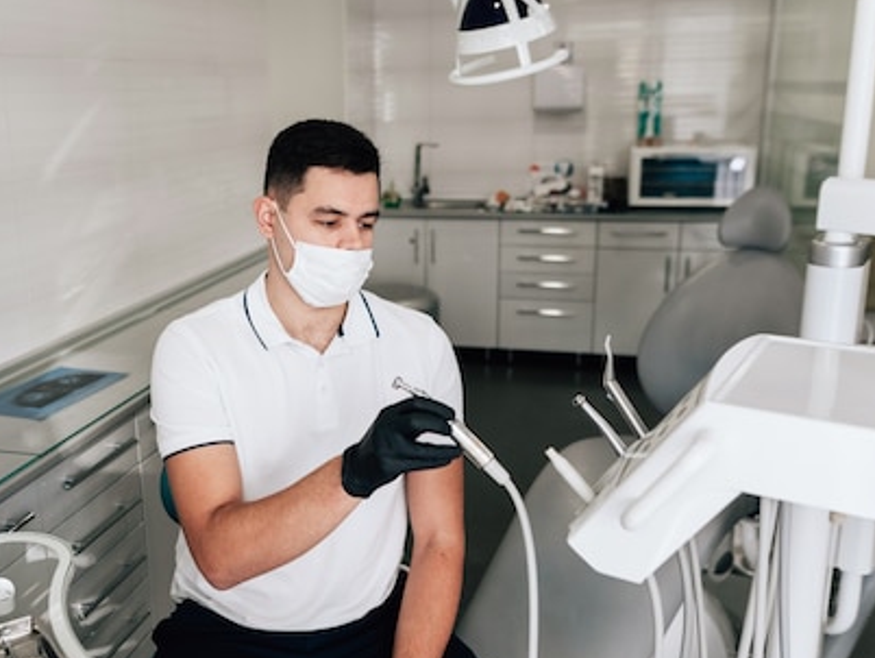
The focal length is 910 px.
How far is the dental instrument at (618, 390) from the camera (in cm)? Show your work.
Edges: (603, 340), (642, 438)
Real size ≈ 14.6 cm
Apparent size = √((642 − 603)² + (438 − 340)²) = 105 px
Distance = focal length × real size ÷ apparent size = 910 × 14.6 ÷ 105 = 126.5 cm
